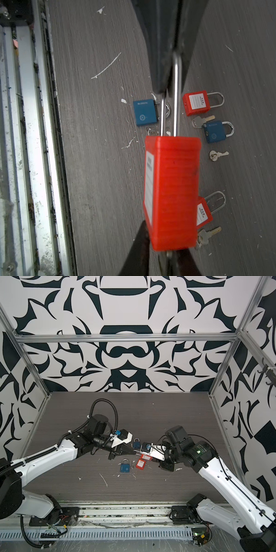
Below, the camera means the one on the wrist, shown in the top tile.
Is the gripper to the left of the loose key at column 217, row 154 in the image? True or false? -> True.
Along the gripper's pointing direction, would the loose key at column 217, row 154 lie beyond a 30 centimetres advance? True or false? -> False.
